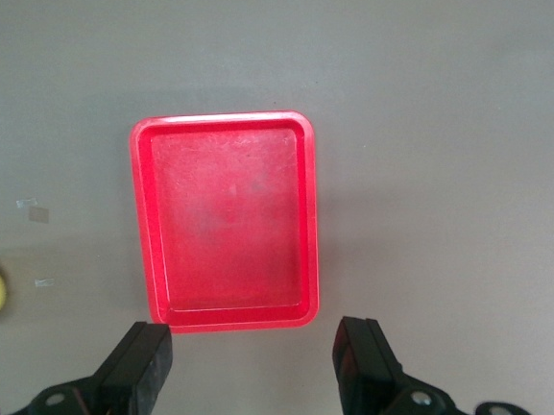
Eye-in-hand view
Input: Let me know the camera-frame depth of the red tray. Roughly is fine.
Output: ~57 centimeters
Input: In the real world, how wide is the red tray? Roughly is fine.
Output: ~26 centimeters
